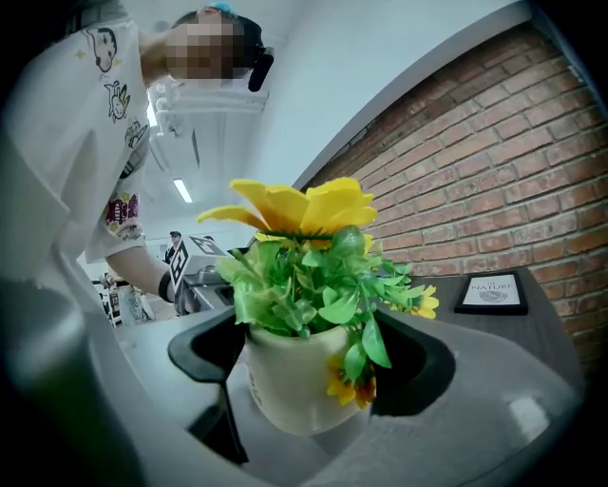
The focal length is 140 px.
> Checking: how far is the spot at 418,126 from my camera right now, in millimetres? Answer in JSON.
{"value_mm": 355}
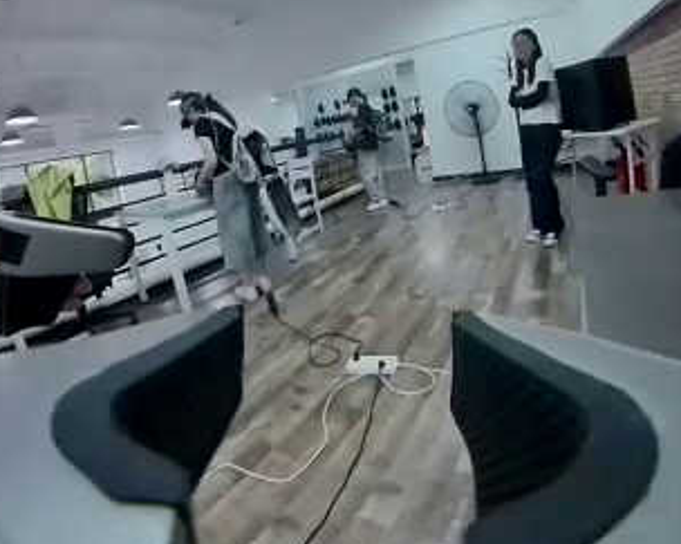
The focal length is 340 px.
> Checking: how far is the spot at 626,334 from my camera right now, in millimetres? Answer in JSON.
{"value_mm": 357}
